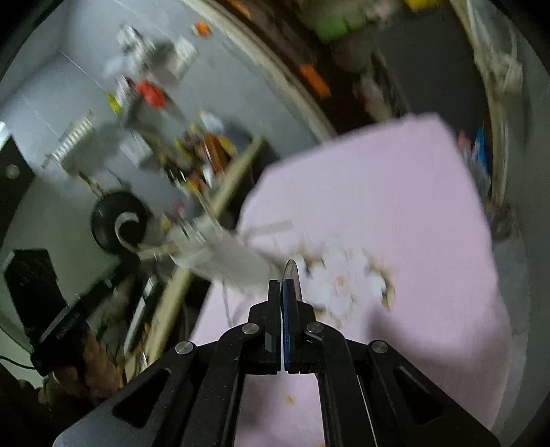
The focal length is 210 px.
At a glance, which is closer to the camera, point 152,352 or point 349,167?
point 349,167

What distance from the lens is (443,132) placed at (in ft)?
0.80

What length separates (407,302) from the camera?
6.97 inches

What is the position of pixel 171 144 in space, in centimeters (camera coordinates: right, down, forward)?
(-59.9, -49.8, 102.2)

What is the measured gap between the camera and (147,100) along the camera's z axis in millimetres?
681

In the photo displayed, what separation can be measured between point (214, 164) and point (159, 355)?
752 mm

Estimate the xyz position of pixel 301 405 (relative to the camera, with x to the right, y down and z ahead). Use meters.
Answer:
(0.028, 0.189, 0.172)

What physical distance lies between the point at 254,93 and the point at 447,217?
74.2cm

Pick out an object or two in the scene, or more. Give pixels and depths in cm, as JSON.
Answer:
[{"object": "pink cloth", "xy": [395, 213], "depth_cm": 24.6}]

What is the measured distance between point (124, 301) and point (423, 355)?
2.569 ft

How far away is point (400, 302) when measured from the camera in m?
0.18

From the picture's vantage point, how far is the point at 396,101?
1185 mm

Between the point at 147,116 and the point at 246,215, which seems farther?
the point at 147,116

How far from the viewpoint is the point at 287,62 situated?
59.2 cm

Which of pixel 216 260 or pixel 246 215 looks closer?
pixel 216 260

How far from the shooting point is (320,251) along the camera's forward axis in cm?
29.4

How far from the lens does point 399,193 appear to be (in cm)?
25.7

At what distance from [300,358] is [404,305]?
0.17 meters
